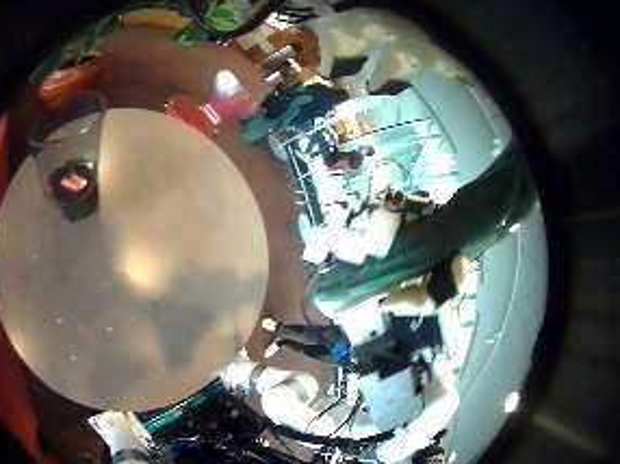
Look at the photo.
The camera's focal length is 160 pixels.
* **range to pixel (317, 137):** 110.0 inches
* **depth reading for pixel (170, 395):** 5.9 inches
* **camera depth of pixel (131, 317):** 6.4 inches
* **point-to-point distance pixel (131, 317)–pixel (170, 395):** 8.8 inches
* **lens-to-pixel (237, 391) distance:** 14.4 inches
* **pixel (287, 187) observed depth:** 116.8 inches
